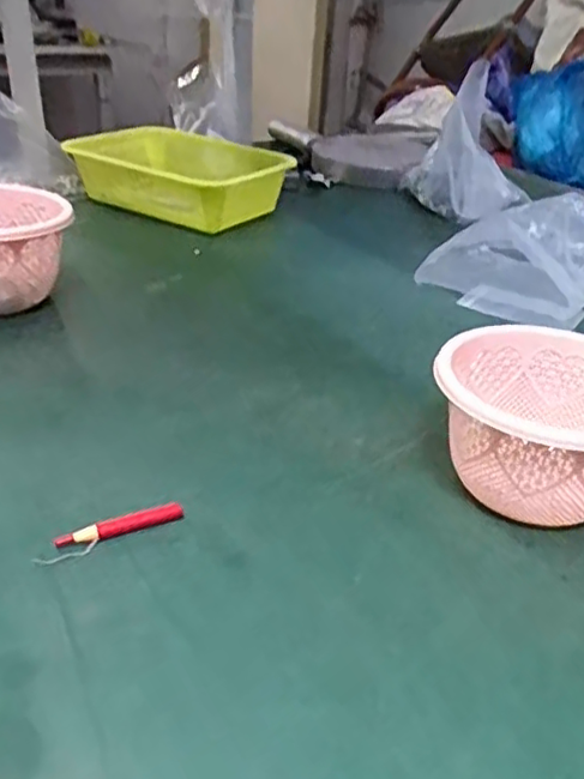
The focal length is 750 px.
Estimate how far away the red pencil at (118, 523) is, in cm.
43.8
